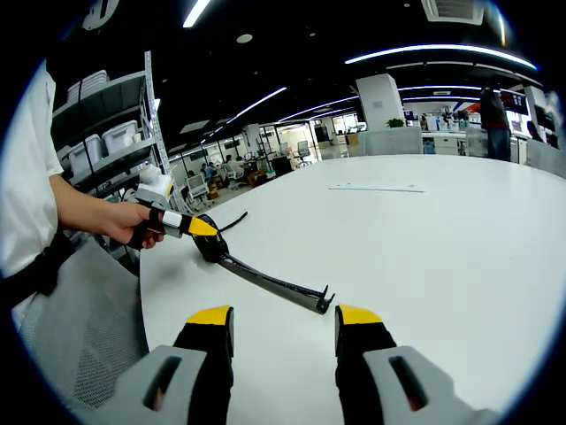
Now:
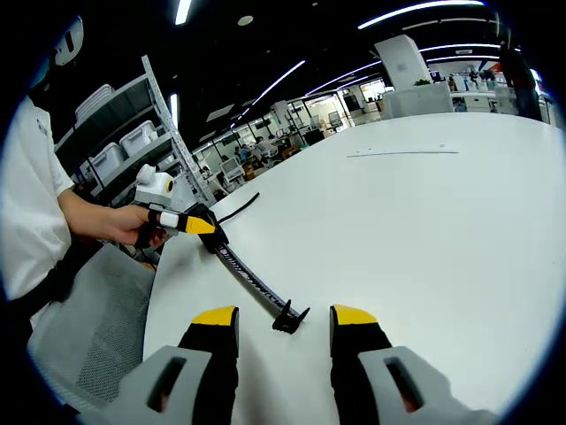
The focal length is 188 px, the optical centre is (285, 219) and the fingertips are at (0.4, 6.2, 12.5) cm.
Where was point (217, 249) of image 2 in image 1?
[217, 257]
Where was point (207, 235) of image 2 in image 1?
[206, 240]
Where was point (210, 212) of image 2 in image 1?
[210, 218]
